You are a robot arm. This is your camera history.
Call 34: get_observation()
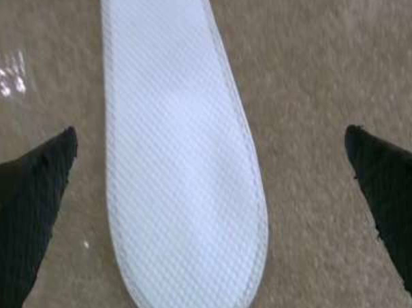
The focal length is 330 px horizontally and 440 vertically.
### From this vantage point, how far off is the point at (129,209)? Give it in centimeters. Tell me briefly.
The point at (129,209) sits 24.5 centimeters from the camera.

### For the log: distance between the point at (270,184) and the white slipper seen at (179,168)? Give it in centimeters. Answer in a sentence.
The actual distance between the point at (270,184) and the white slipper seen at (179,168) is close to 7.1 centimeters.

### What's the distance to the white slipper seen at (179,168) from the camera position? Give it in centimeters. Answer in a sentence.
The scene depth at the white slipper seen at (179,168) is 25.3 centimeters.

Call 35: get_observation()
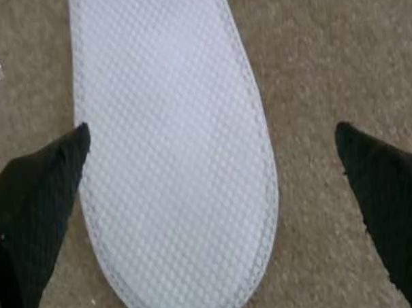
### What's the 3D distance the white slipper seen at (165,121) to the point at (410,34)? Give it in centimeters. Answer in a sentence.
A string stretched from the white slipper seen at (165,121) to the point at (410,34) would measure 17.5 centimeters.

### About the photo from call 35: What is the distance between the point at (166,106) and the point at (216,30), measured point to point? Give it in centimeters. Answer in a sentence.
The Euclidean distance from the point at (166,106) to the point at (216,30) measures 5.0 centimeters.

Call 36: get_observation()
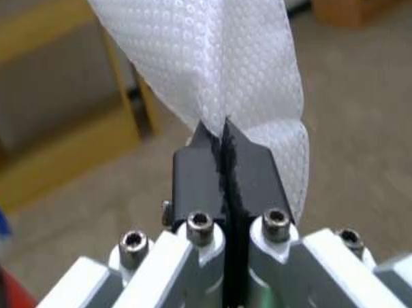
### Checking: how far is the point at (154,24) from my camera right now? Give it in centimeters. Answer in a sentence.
From the lens, the point at (154,24) is about 13.3 centimeters away.

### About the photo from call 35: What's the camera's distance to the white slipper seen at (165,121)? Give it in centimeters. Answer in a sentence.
The distance between the lens and the white slipper seen at (165,121) is 20.1 centimeters.

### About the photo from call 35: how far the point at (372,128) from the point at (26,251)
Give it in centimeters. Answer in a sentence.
Measured in 3D, the distance from the point at (372,128) to the point at (26,251) is 20.8 centimeters.

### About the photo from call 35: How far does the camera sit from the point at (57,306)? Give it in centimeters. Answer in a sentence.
Measured from the camera, the point at (57,306) is 18.4 centimeters away.

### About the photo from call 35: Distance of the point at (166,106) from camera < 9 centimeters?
No

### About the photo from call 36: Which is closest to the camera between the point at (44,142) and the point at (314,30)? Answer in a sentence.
Of the point at (314,30) and the point at (44,142), the one nearer the lens is the point at (44,142).

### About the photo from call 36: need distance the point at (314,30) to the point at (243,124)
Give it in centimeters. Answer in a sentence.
The distance from the point at (314,30) to the point at (243,124) is 161.7 centimeters.

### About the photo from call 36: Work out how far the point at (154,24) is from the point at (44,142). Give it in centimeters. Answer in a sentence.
The real-world distance between the point at (154,24) and the point at (44,142) is approximately 139.5 centimeters.

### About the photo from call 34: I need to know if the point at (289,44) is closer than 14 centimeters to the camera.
No

